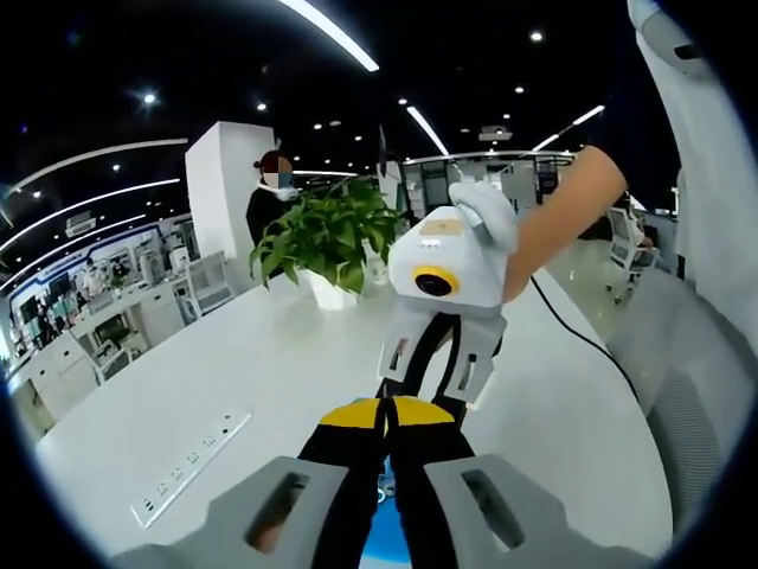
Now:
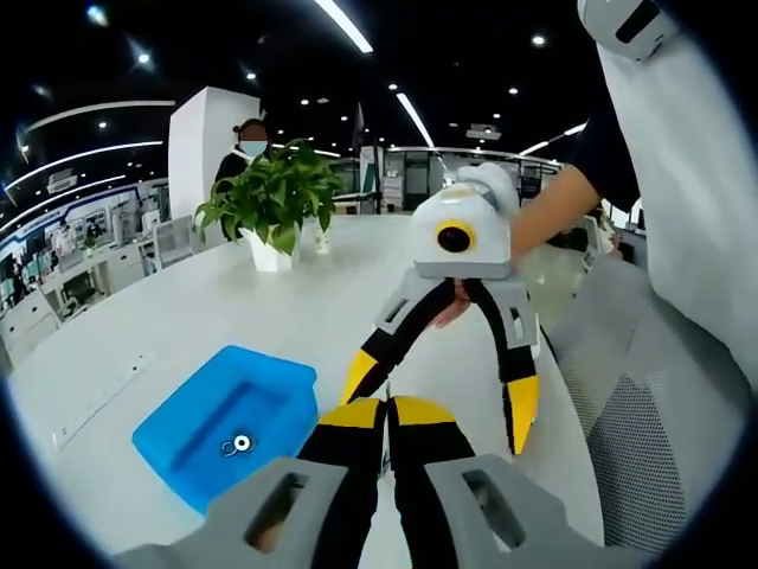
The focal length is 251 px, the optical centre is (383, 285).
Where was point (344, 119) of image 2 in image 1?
[358, 138]
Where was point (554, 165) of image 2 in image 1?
[568, 156]
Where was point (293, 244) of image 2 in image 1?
[362, 283]
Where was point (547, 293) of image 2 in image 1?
[581, 288]
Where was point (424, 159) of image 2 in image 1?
[441, 168]
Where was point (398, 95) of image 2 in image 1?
[408, 109]
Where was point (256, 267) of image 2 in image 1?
[318, 306]
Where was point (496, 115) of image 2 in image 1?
[506, 115]
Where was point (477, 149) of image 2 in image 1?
[491, 151]
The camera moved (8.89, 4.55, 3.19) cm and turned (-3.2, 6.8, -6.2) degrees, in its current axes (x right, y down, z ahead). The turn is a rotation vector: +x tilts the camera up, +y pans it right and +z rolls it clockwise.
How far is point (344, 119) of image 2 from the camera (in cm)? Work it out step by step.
Match in image 1: (358, 138)
Lens distortion: too large to triangulate
Depth ≈ 410.7 cm
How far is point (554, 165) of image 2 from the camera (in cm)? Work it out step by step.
Match in image 1: (568, 156)
Lens distortion: too large to triangulate
Depth ≈ 447.5 cm
